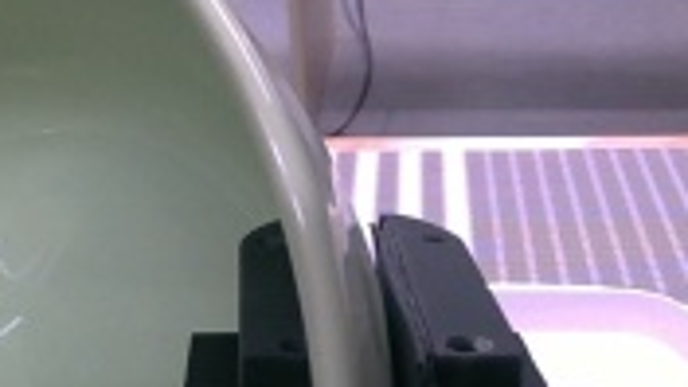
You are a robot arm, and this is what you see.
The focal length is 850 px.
Which one is deeper in the image, point (471, 115) or the white tray @ (623, 357)? Tell me briefly.
Farther: point (471, 115)
Is point (564, 44) at less than 1m from the camera? (yes/no)
no
whether point (521, 189) is farther from the viewer than point (643, 84)
(yes/no)
no
Looking at this photo, what's the depth of point (502, 95) in m? Tell me briefly.
It's roughly 1.90m from the lens.
Would you say point (545, 162) or point (603, 76) is farther from the camera? Tell me briefly.
Farther: point (603, 76)
From point (603, 76), how far is the white tray @ (623, 357) in m? Tell me briefly.
Best guess: 1.73m.
